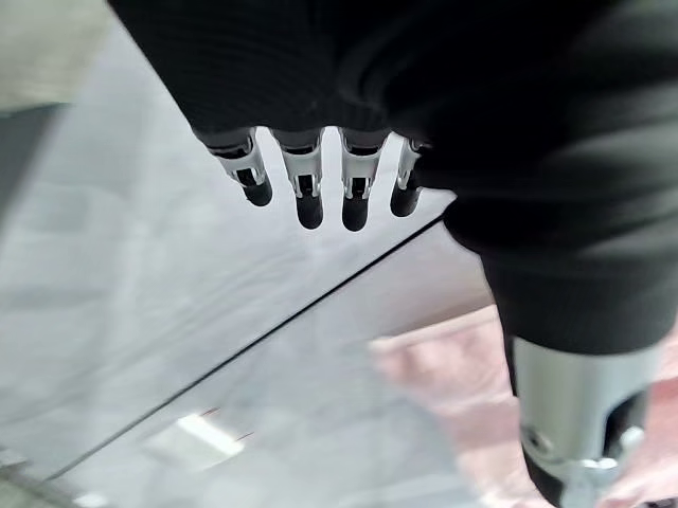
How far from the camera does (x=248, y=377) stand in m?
0.41

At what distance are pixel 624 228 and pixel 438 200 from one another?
21.1 centimetres

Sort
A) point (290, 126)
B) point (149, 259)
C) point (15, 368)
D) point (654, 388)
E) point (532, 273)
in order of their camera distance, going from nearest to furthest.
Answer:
point (532, 273) → point (290, 126) → point (654, 388) → point (149, 259) → point (15, 368)

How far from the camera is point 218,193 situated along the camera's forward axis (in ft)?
0.92

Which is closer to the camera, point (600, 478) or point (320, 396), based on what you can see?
point (600, 478)

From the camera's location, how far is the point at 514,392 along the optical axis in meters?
0.10

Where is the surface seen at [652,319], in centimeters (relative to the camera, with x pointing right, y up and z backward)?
(5.8, -0.9, -6.3)

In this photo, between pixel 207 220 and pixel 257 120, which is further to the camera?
pixel 207 220

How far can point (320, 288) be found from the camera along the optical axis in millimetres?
319

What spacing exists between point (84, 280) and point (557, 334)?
1.423 ft

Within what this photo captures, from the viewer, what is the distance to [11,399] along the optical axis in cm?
51.7

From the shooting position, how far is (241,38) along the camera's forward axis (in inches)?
2.36

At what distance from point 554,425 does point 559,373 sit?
0.048 feet

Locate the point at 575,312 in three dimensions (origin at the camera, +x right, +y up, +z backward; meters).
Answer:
(0.046, -0.008, -0.067)

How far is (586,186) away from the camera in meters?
0.05

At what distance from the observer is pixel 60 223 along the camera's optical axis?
319mm

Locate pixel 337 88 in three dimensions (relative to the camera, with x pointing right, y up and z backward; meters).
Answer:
(-0.002, 0.039, -0.070)

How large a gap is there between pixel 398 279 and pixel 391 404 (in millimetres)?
178

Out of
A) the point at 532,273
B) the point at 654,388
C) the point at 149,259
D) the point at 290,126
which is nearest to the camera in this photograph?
the point at 532,273

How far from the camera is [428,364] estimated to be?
31.5 centimetres

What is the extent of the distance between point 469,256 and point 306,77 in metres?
0.24

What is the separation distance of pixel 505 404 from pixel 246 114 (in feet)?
1.10

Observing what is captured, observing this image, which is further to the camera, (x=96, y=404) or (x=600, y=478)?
(x=96, y=404)
